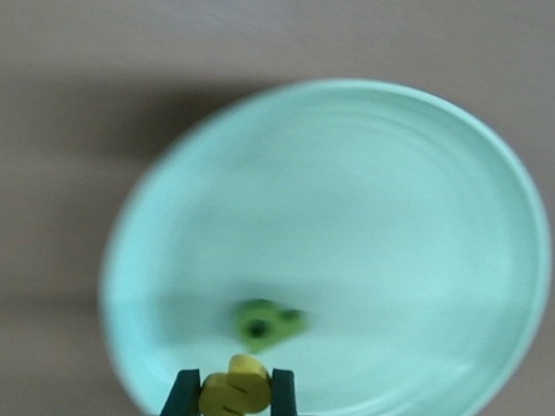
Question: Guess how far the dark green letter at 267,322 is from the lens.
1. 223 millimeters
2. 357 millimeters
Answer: 1

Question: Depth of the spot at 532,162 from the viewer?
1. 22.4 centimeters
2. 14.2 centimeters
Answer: 1

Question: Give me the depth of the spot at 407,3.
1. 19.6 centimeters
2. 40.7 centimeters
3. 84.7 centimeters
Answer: 1

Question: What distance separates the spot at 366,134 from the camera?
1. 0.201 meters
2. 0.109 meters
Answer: 1

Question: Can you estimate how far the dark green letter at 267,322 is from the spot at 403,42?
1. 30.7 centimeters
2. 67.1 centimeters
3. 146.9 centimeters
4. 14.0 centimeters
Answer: 4

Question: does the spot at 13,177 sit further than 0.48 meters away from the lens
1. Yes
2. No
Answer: 2

